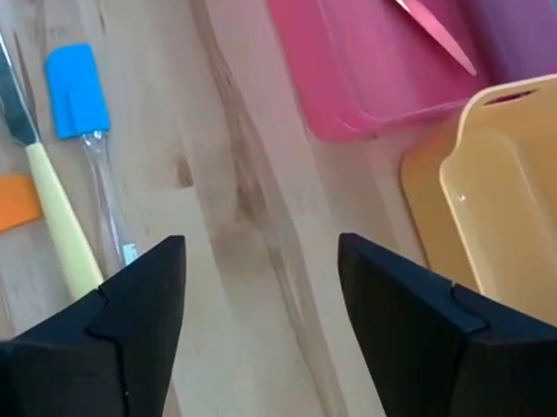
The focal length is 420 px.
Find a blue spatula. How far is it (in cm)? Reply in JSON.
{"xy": [75, 90], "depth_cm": 25.7}
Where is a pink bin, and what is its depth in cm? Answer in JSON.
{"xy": [378, 78], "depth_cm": 32.1}
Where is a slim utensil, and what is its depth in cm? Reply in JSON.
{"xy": [78, 263], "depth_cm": 23.3}
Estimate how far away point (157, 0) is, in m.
0.290
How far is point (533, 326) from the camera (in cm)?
6.2
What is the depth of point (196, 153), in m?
0.273
